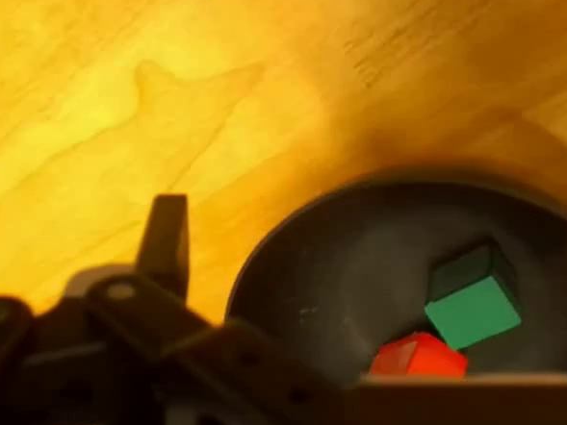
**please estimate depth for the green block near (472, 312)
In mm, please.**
Around 291mm.

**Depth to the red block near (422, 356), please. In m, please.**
0.312m.

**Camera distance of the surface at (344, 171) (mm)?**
Roughly 322mm.

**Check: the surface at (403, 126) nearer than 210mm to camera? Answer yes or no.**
No.

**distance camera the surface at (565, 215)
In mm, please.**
It's roughly 253mm from the lens.

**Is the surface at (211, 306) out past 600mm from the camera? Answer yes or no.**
No.

